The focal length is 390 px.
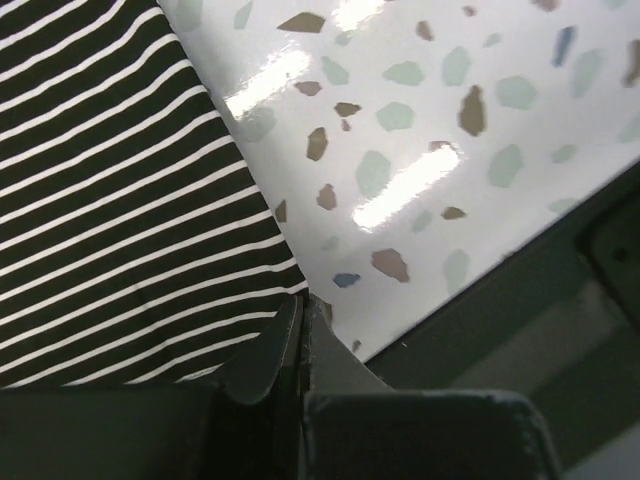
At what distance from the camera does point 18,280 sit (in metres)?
0.160

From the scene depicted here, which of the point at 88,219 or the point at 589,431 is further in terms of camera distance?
the point at 589,431

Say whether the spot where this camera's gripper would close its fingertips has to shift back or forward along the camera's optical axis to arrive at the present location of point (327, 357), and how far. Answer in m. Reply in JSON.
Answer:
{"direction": "back", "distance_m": 0.058}

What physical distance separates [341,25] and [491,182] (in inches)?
3.62

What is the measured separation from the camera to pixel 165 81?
0.494 feet

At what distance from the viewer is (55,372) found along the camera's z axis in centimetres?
16.8

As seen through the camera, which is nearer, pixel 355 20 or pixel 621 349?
pixel 355 20

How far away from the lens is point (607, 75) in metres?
0.166

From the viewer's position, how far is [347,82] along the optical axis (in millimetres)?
160

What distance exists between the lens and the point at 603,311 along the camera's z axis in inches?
7.18

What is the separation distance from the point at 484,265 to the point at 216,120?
133mm

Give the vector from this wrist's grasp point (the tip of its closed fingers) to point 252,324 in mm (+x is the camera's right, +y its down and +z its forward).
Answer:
(-24, 11, 21)

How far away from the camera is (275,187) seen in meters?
0.167

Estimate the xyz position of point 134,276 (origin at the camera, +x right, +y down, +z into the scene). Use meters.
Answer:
(-0.081, 0.014, 0.163)

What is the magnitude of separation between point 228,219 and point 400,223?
0.074m

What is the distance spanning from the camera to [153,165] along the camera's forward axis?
0.156 meters

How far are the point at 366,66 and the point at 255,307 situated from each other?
111 millimetres

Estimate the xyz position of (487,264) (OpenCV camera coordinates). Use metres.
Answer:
(0.074, 0.010, 0.179)

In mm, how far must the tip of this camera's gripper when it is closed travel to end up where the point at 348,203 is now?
50

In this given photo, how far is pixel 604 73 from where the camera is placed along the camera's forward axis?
0.166m

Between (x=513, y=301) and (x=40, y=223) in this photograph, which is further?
(x=513, y=301)

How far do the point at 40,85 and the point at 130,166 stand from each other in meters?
0.044

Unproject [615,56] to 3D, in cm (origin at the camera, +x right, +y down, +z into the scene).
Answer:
(12.3, -8.0, 16.5)

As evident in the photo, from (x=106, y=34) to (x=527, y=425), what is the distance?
180 millimetres

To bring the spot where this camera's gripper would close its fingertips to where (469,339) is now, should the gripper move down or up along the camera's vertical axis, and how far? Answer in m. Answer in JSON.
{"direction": "down", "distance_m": 0.021}
